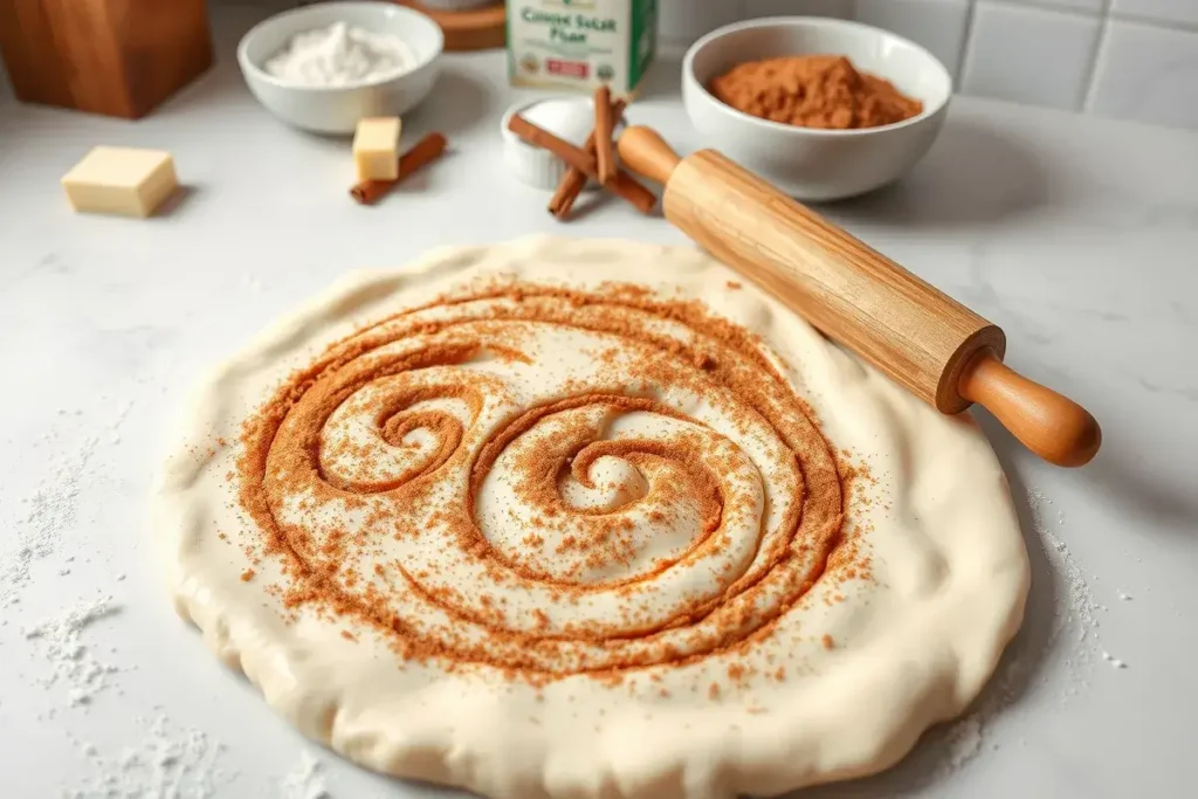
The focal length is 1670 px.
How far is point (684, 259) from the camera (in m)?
1.00
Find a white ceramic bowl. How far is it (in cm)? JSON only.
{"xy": [816, 146], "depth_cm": 100.6}
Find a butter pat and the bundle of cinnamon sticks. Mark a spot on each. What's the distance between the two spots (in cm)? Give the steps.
Butter pat: at (121, 181), depth ≈ 105.7 cm
Bundle of cinnamon sticks: at (587, 158), depth ≈ 106.5 cm
Gap in the image plane ≈ 29.6 cm
Depth gap = 106.5 - 105.7 = 0.8 cm
Straight-line distance = √(gap in the image plane² + depth gap²) = √(29.6² + 0.8²) = 29.6 cm
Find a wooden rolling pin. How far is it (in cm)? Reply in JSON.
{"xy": [858, 295], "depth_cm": 91.4}
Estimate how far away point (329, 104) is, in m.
1.10
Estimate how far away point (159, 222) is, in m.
1.07
